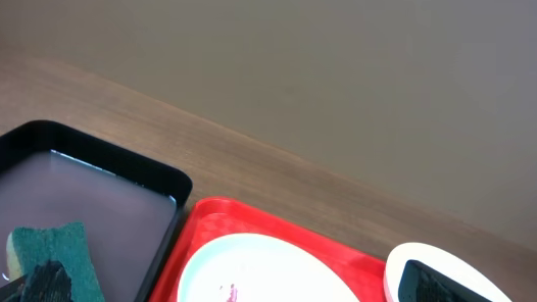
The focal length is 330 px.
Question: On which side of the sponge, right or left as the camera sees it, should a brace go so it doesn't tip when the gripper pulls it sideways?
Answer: Right.

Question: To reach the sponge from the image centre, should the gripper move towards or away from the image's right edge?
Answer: Away from.

